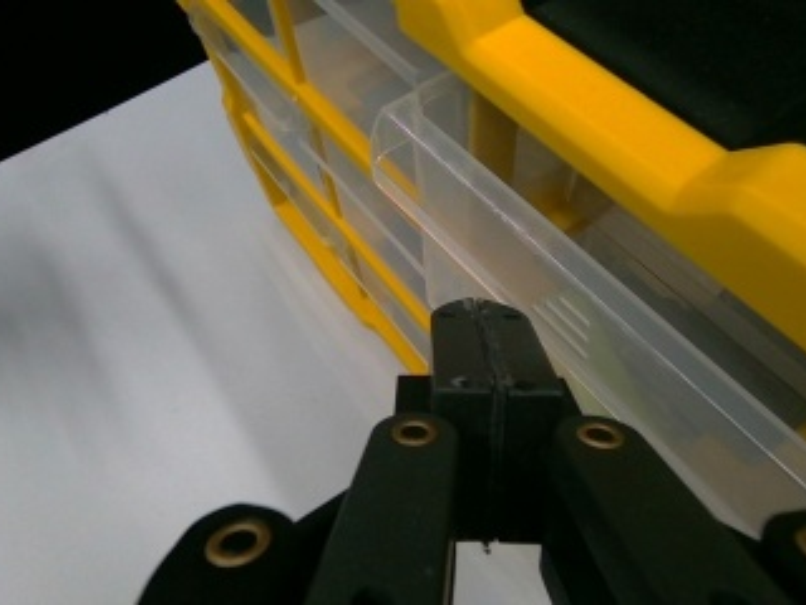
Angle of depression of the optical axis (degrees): 61
